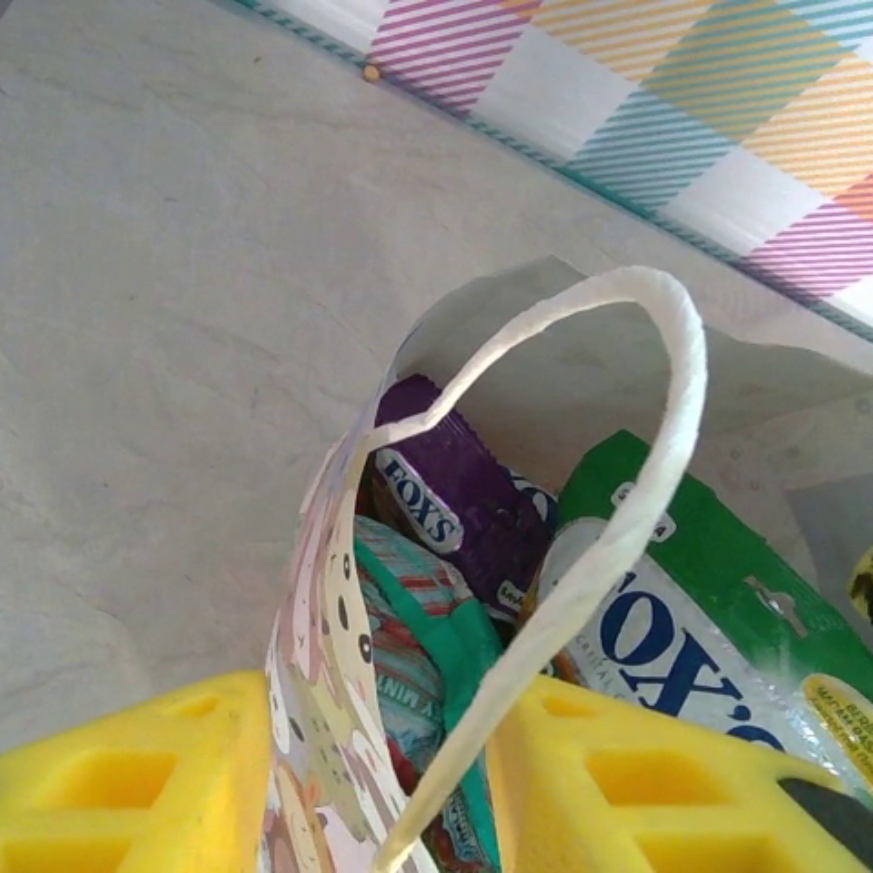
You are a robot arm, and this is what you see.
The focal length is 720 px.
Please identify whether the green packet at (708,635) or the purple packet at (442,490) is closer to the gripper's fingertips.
green packet
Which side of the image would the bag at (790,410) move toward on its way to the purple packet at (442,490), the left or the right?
left
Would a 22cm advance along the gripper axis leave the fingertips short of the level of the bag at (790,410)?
No
